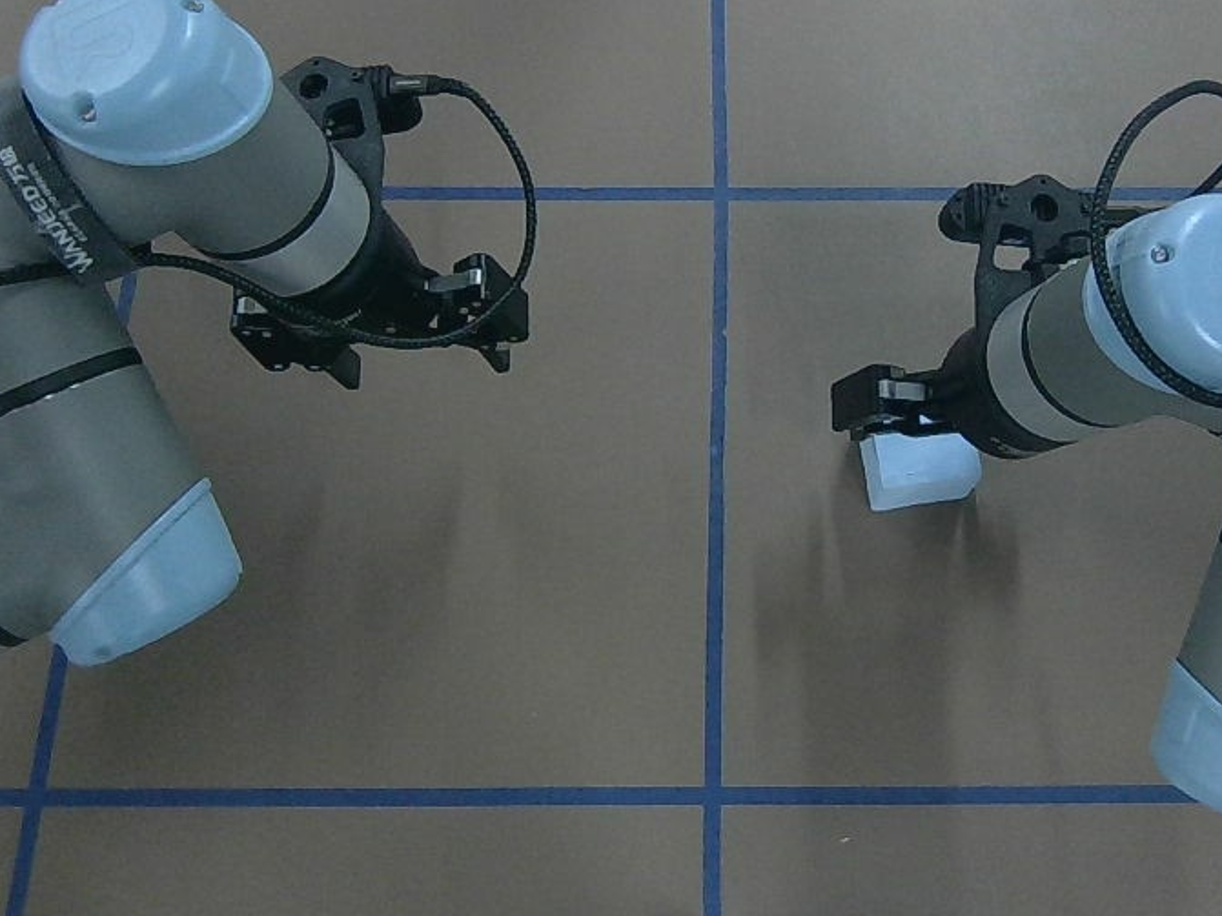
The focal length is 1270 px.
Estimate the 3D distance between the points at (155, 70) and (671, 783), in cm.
50.2
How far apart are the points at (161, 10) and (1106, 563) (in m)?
0.619
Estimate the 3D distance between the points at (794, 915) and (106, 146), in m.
0.552
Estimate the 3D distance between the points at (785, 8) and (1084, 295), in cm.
50.7
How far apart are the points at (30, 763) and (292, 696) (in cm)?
15.7
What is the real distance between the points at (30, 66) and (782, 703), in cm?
52.9
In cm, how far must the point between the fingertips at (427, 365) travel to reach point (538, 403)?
10.7
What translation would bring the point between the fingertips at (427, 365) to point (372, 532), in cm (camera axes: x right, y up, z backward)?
-5.0, -10.8, -5.8
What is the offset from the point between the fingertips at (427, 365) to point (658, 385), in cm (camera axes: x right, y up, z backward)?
13.1, -1.5, -9.4
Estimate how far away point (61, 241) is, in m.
0.487
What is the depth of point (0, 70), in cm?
93.1
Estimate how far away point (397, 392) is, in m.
0.846
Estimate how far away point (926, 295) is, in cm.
87.6
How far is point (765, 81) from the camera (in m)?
0.934
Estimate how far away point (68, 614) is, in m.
0.493
